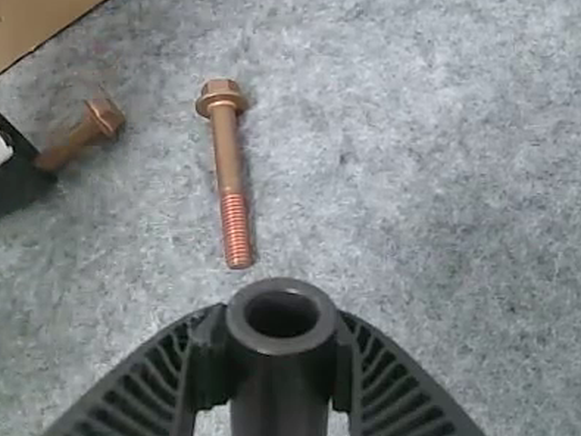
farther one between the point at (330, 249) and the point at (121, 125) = The point at (121, 125).
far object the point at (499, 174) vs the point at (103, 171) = The point at (103, 171).
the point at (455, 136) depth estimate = 24.0 cm.
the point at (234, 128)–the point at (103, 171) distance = 5.8 cm.
